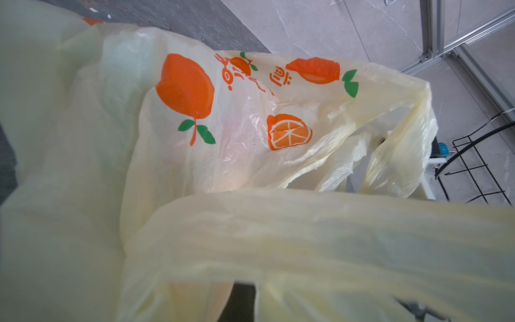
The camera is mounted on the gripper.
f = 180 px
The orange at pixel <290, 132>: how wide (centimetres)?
4.6 cm

